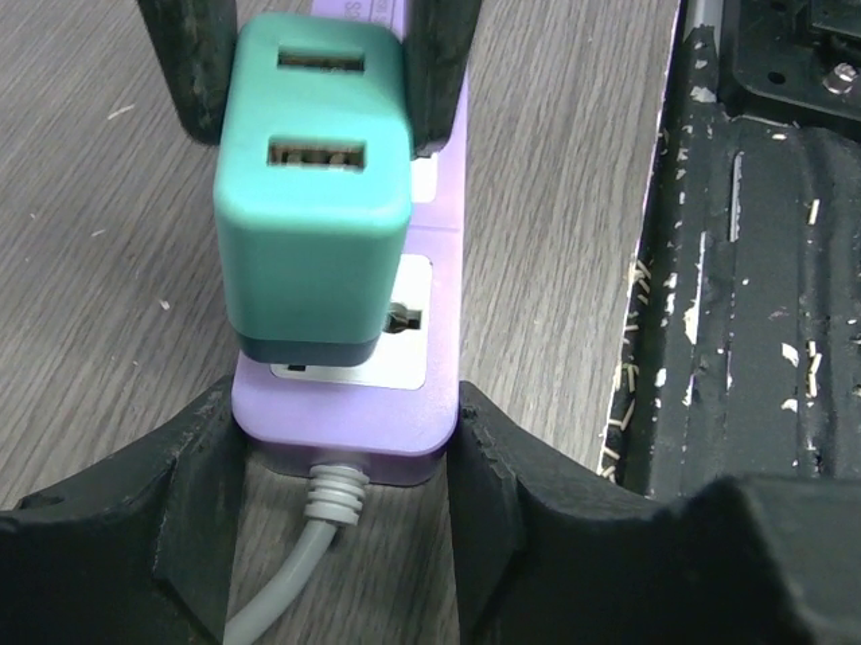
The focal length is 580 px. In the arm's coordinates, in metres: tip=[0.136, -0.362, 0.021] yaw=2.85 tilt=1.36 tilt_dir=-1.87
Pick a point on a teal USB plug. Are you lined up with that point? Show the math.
Teal USB plug: pixel (314, 202)
Spot straight below the gripper: (342, 396)
Gap right in the picture ≈ -0.005 m
Gap up in the picture ≈ -0.008 m (as if seen from straight overhead; perspective puts the point's pixel above the landing spot)
Picture right, in the arm's axes = (cos(yaw), sin(yaw)) = (cos(2.85), sin(2.85)) = (-0.958, 0.287)
Picture up, in the arm's axes = (-sin(yaw), cos(yaw)) = (-0.287, -0.958)
Move = gap right × picture right + gap up × picture up = -0.005 × (-0.958, 0.287) + (-0.008) × (-0.287, -0.958) = (0.007, 0.006) m
New position = tip + move = (0.136, -0.362) + (0.007, 0.006) = (0.143, -0.356) m
Length of the move = √(0.007² + 0.006²) = 0.009 m
Lined up (within 0.02 m)? 0.009 < 0.02, so yes
